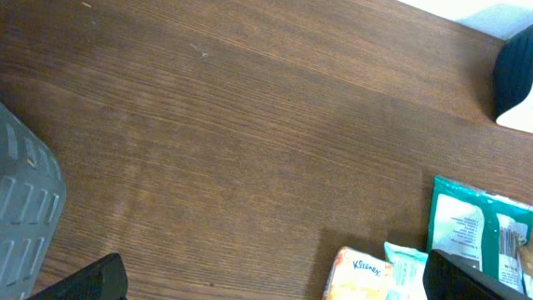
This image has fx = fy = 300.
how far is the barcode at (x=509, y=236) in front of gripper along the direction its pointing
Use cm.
20.2
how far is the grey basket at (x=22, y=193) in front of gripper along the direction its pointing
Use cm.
8.9
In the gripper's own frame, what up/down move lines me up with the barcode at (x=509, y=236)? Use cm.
15.6 down
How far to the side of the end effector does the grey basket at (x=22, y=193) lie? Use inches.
6.3 to the left
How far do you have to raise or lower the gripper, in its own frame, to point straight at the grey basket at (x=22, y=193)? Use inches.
1.1 down
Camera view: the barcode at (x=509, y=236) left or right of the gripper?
right
